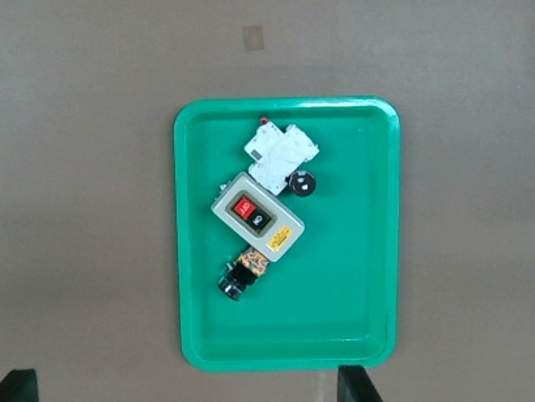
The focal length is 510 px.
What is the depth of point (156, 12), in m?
0.596
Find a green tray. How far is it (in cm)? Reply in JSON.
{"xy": [321, 309], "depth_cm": 64.2}
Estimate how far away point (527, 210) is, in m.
0.630
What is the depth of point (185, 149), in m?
0.587
